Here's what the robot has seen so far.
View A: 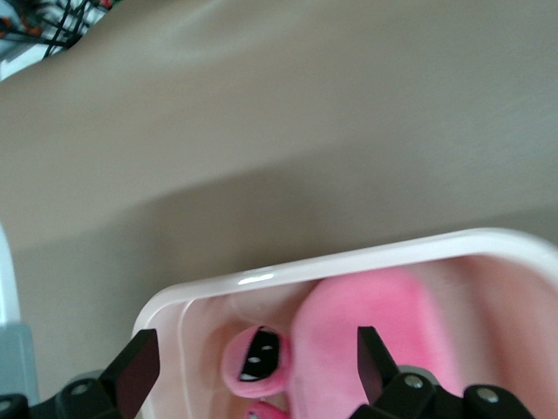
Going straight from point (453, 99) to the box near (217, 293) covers 0.29 metres.
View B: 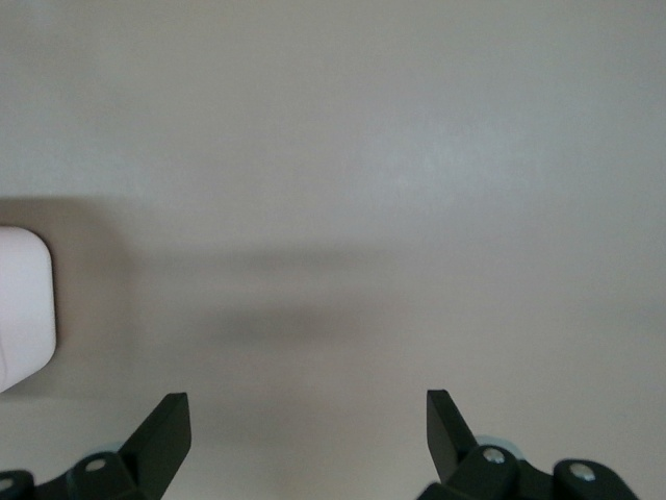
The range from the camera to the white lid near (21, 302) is 0.47 metres.
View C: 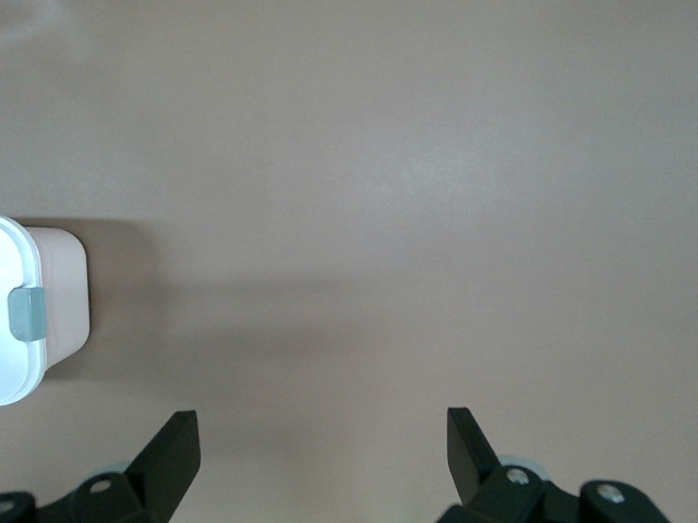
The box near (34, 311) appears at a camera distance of 0.50 metres.
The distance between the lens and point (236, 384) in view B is 0.53 metres.
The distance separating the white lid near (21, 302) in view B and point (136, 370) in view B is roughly 0.16 metres.
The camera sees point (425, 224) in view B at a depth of 0.48 metres.
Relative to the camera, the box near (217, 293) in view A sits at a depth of 0.25 metres.
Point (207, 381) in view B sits 0.54 metres from the camera.
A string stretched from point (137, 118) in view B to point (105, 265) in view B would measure 0.20 metres.
